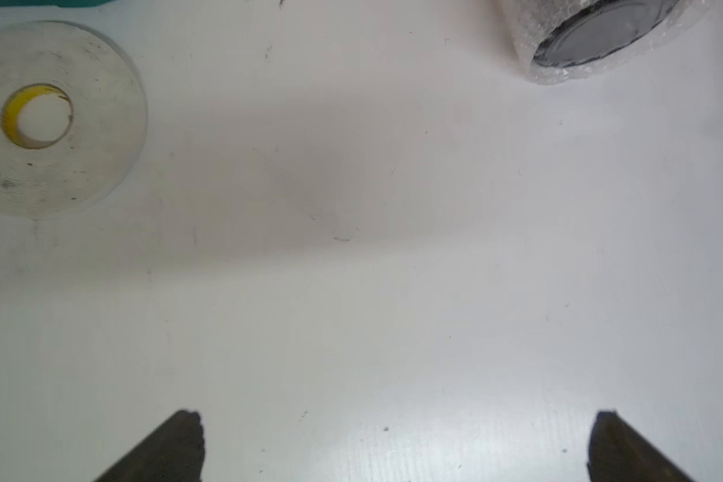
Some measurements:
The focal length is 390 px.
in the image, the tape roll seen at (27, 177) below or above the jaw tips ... above
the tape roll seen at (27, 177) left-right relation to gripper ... left
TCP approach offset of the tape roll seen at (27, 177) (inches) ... 6.5
